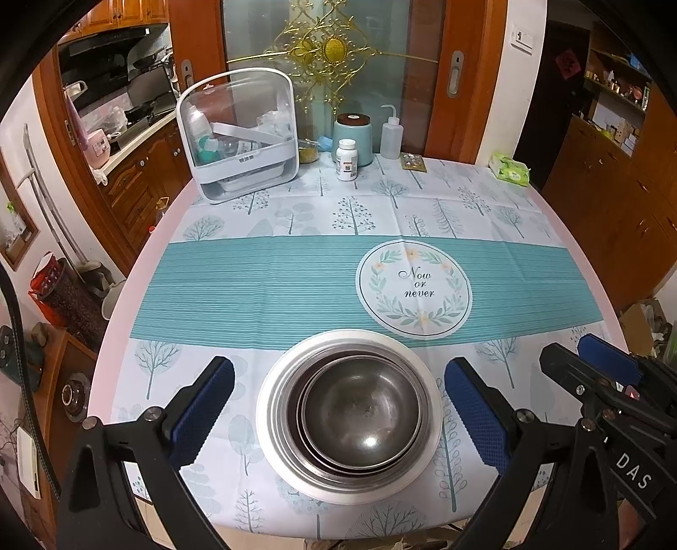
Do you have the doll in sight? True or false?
False.
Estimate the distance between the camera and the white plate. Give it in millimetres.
The white plate sits 271 mm from the camera.
